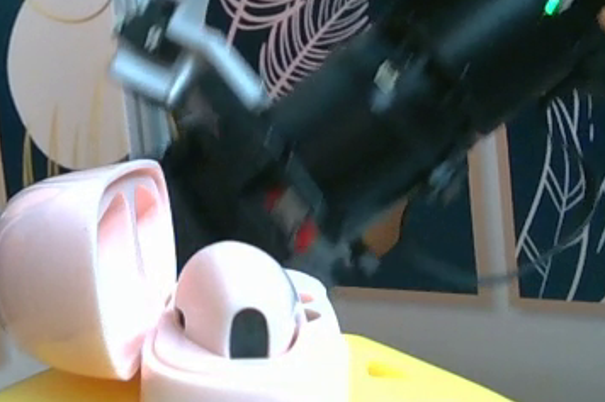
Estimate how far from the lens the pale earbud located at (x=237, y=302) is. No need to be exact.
Around 6 cm
